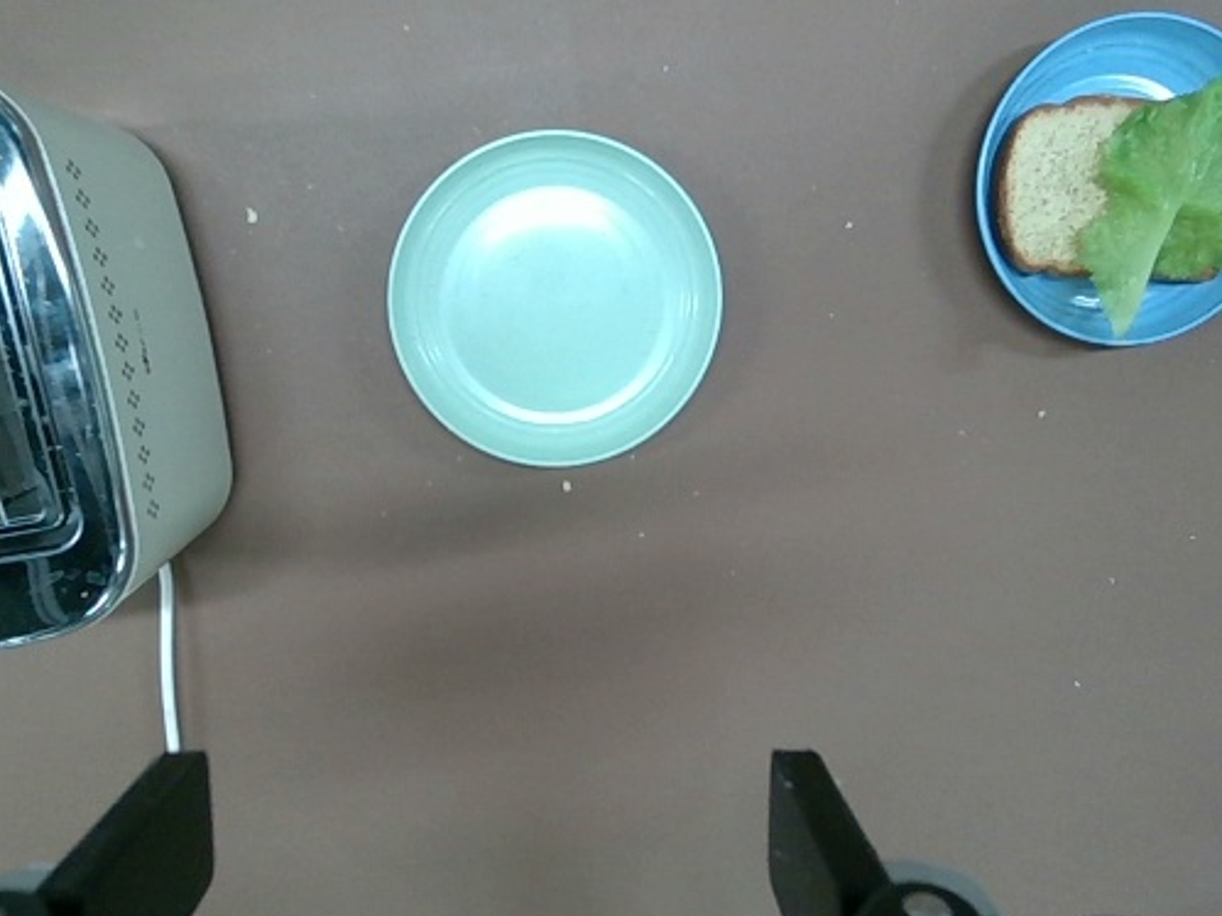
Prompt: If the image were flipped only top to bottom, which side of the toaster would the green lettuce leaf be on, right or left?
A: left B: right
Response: B

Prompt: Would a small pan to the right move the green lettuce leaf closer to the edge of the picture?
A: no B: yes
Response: A

